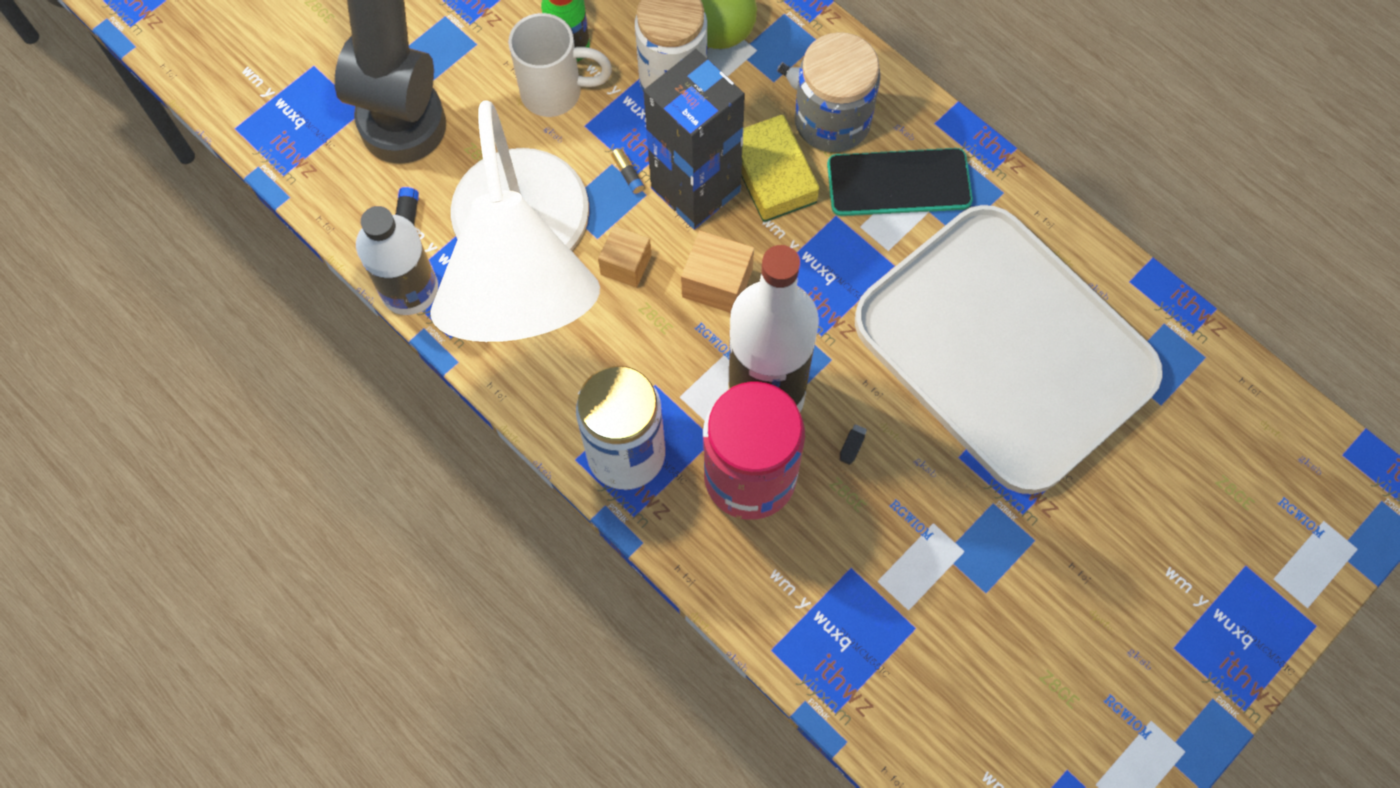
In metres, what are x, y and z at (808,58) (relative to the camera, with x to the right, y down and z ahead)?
(0.108, -0.333, 1.403)

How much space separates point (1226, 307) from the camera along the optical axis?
224.8 centimetres

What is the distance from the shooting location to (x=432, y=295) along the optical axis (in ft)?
4.669

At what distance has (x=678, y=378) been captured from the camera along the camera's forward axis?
1.402 metres

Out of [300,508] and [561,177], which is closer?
[561,177]

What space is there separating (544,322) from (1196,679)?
68.2cm

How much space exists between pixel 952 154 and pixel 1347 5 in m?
1.358

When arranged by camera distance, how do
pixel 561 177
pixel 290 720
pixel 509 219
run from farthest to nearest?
pixel 290 720 → pixel 561 177 → pixel 509 219

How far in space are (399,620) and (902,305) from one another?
1013mm

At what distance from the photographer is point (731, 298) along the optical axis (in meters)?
1.392

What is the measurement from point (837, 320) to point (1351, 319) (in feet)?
3.978

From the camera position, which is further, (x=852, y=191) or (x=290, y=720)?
(x=290, y=720)

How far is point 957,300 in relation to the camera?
1426mm

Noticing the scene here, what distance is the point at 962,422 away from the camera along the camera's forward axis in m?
1.381

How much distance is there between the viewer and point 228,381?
2212 millimetres

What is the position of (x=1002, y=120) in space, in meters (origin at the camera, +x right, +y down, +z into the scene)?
(0.508, -0.459, 2.369)

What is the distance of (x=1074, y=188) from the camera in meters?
2.323
